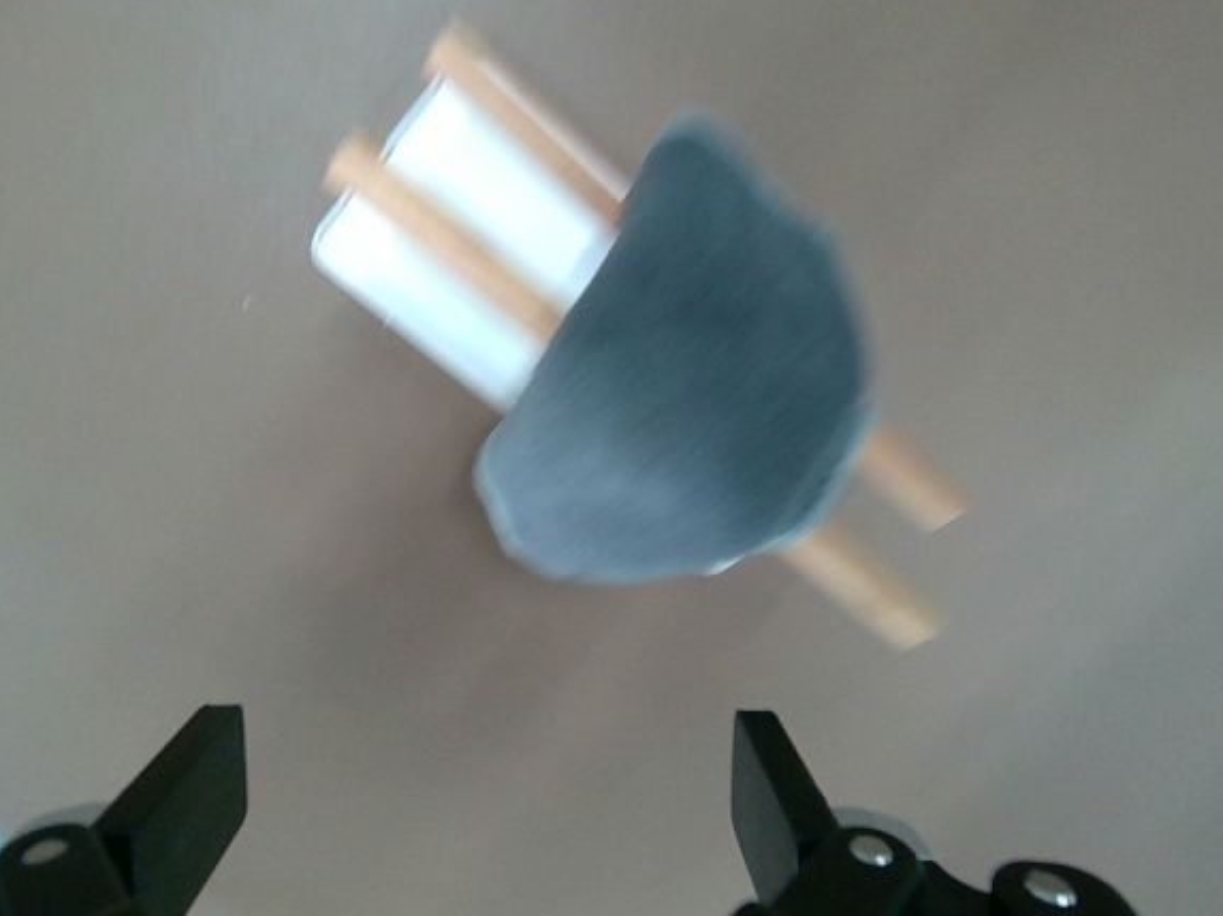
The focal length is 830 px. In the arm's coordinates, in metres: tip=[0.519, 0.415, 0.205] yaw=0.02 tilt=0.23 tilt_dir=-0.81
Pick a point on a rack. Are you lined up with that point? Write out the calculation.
Rack: pixel (466, 244)
Spot straight below the gripper: (449, 441)
Offset right in the picture: about 0.008 m
Offset up in the picture: about 0.087 m
Picture right, in the arm's axes = (cos(yaw), sin(yaw)) = (cos(0.02), sin(0.02)) = (1.000, 0.020)
Picture up, in the arm's axes = (-sin(yaw), cos(yaw)) = (-0.020, 1.000)
Move = offset right * picture right + offset up * picture up = 0.008 * (1.000, 0.020) + 0.087 * (-0.020, 1.000) = (0.006, 0.087) m
New position = tip + move = (0.519, 0.415) + (0.006, 0.087) = (0.525, 0.502) m
Distance to move = sqrt(0.006^2 + 0.087^2) = 0.087 m
Lined up (within 0.02 m)? 0.087 >= 0.02, so no
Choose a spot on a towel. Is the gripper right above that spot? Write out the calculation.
Towel: pixel (690, 404)
Spot straight below the gripper: (449, 441)
Offset right in the picture: about 0.055 m
Offset up in the picture: about 0.051 m
Picture right, in the arm's axes = (cos(yaw), sin(yaw)) = (cos(0.02), sin(0.02)) = (1.000, 0.020)
Picture up, in the arm's axes = (-sin(yaw), cos(yaw)) = (-0.020, 1.000)
Move = offset right * picture right + offset up * picture up = 0.055 * (1.000, 0.020) + 0.051 * (-0.020, 1.000) = (0.054, 0.052) m
New position = tip + move = (0.519, 0.415) + (0.054, 0.052) = (0.573, 0.467) m
Distance to move = sqrt(0.054^2 + 0.052^2) = 0.075 m
Lined up (within 0.02 m)? 0.075 >= 0.02, so no
